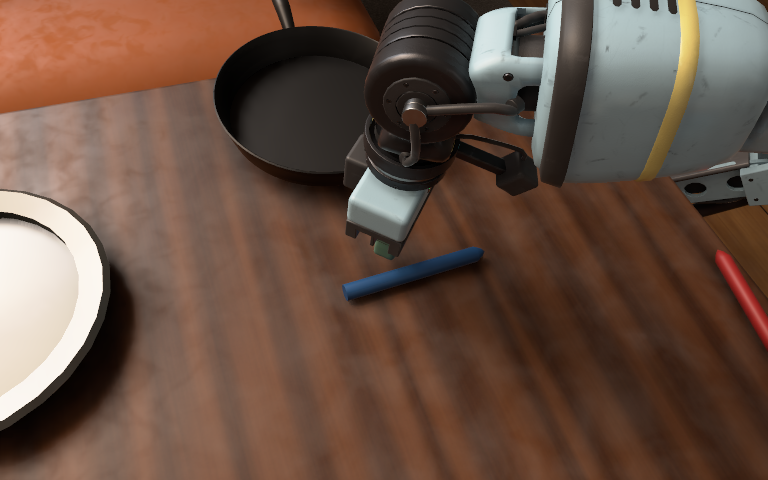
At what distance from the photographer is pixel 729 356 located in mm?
541

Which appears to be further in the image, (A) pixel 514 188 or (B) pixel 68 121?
(B) pixel 68 121

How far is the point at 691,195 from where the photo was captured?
1013 mm

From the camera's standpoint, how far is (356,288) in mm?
517

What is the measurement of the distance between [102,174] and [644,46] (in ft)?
1.680

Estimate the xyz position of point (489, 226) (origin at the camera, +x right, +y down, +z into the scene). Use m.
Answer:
(0.112, -0.014, 0.592)

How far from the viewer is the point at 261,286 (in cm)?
52.4

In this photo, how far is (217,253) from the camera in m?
0.538

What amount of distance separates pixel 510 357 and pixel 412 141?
0.259 m

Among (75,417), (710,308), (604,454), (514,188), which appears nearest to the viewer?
(514,188)

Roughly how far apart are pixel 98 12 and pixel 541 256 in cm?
102.5

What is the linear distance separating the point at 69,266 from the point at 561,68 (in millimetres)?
438

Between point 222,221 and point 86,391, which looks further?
point 222,221

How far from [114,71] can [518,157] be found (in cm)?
92.8

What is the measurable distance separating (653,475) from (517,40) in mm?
377

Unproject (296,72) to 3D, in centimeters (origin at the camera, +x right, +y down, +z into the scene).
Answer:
(-10.6, -20.3, 67.8)

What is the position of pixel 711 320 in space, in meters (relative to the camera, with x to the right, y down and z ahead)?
(0.328, 0.081, 0.561)

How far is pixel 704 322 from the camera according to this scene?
0.558 metres

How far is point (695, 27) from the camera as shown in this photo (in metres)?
0.275

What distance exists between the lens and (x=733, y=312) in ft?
1.866

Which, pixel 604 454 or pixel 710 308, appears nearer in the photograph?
pixel 604 454

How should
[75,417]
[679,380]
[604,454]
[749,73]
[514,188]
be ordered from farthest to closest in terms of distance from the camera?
1. [679,380]
2. [604,454]
3. [75,417]
4. [514,188]
5. [749,73]

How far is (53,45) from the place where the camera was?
1.055m
